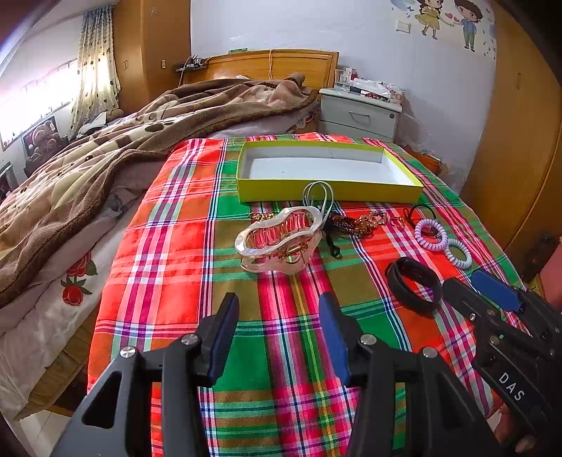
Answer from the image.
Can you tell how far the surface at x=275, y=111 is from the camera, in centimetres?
Around 69 centimetres

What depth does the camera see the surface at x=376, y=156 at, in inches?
Around 15 inches

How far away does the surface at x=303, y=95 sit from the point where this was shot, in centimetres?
Around 87 centimetres

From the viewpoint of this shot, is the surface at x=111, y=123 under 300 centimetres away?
Yes

